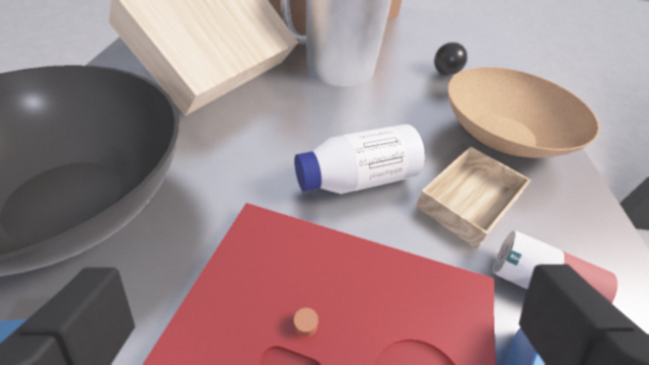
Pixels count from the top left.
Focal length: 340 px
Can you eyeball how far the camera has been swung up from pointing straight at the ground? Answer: approximately 44°
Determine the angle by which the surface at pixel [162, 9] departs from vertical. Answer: approximately 53°
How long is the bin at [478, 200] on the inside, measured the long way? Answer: approximately 3 in
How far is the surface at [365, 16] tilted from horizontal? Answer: approximately 88°
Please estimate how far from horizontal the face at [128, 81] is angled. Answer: approximately 72°
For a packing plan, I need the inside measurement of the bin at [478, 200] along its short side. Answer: approximately 2 in
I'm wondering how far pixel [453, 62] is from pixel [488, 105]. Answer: approximately 3 in
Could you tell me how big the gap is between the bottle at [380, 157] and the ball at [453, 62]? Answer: approximately 7 in
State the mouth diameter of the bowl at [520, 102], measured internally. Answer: approximately 5 in
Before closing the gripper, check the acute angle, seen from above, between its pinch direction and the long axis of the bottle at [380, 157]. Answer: approximately 20°
